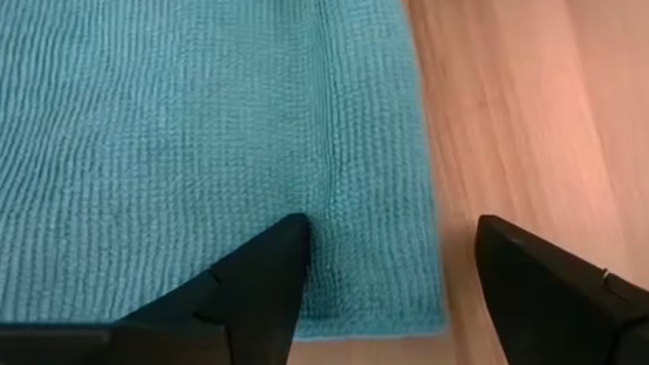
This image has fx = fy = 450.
The approach depth from the fingertips to the teal towel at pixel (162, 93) is about 1.9 cm.
The alignment correction needed for the teal towel in the end effector's frame is 5.9 cm left and 3.3 cm up.
